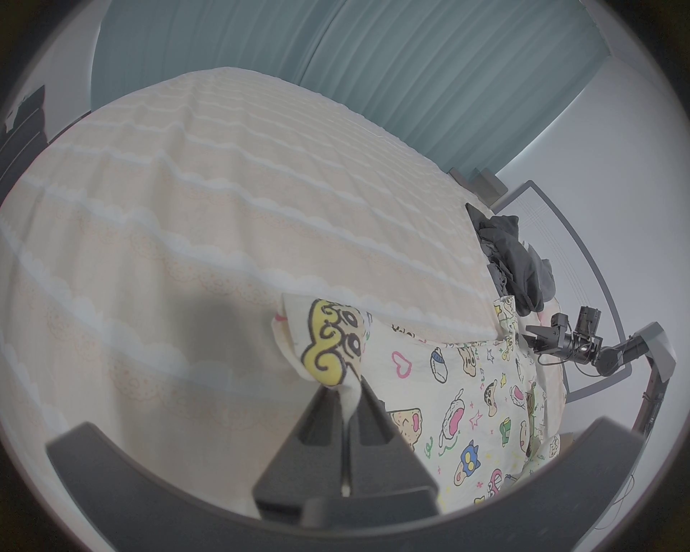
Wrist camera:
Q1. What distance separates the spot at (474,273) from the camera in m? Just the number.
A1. 0.344

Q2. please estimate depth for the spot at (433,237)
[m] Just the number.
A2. 0.321

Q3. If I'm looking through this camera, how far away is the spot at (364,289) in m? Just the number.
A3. 0.174

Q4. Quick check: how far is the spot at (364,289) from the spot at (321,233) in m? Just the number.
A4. 0.071

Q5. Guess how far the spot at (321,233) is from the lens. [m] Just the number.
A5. 0.184

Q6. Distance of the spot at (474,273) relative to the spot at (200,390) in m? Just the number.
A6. 0.448

